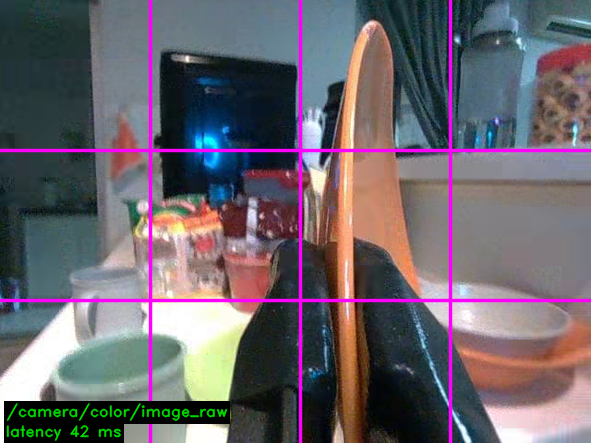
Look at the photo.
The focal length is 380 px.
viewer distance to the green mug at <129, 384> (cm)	23.1
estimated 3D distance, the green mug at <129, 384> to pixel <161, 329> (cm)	29.7
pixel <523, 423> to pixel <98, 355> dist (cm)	34.8
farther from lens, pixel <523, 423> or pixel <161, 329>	pixel <161, 329>
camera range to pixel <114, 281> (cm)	45.8
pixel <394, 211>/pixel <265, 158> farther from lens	pixel <265, 158>
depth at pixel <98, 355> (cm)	27.8
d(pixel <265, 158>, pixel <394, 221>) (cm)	60.8
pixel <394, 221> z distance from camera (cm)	22.3
